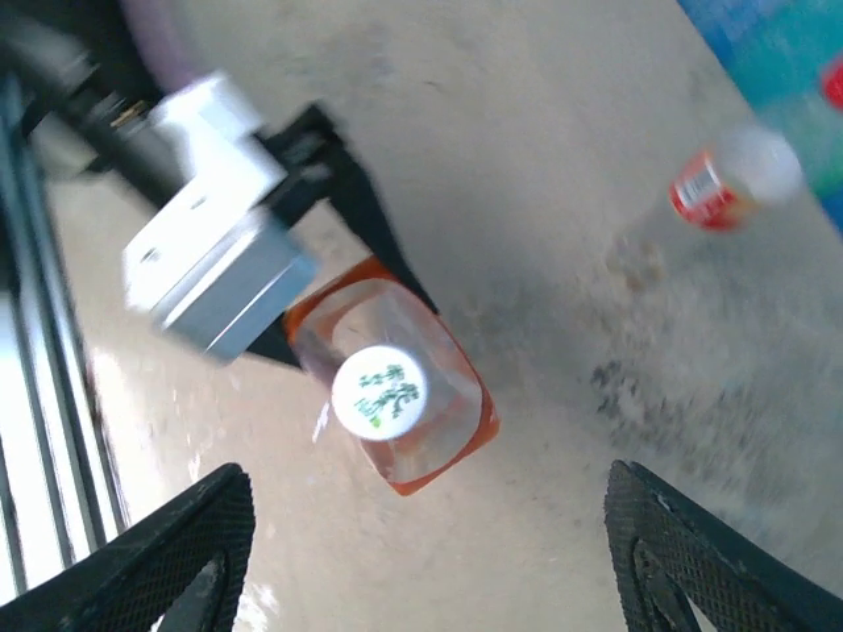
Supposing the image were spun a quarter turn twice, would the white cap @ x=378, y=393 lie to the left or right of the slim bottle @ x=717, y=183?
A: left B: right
B
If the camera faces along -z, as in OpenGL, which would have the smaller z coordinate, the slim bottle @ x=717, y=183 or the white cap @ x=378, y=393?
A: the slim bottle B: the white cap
A
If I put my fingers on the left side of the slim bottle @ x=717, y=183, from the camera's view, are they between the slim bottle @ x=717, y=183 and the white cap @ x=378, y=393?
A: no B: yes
B
